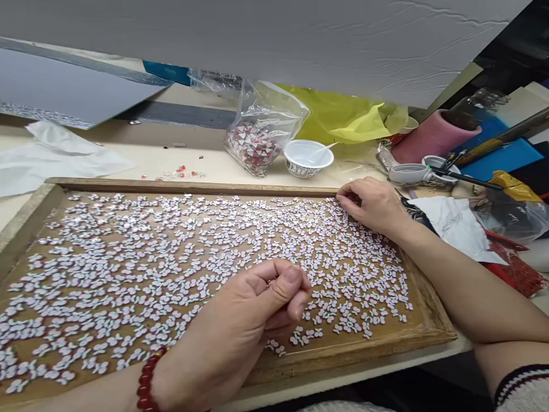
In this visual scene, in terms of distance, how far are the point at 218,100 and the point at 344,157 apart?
0.341 metres

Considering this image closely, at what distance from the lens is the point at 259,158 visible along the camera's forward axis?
286 millimetres

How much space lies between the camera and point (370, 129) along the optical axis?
9.84 inches

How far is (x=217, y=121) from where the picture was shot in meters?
0.391

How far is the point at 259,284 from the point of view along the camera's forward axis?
0.160 meters

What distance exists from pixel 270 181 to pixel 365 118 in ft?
0.618

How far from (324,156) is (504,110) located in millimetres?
374

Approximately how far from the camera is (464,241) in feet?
0.850

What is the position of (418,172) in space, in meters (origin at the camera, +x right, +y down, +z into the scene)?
(0.266, -0.083, 0.304)

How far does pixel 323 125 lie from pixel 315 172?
0.344 feet

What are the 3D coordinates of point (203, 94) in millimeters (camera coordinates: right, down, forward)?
(-162, -342, 438)

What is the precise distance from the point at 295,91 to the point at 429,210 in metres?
0.371

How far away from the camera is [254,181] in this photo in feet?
1.019

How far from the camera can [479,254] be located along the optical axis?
0.247m

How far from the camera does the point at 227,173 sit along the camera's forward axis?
1.031 ft

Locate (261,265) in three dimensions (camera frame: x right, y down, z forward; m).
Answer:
(-0.011, 0.073, 0.172)

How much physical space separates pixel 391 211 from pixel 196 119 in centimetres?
42.8

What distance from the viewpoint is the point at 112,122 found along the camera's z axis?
355 millimetres
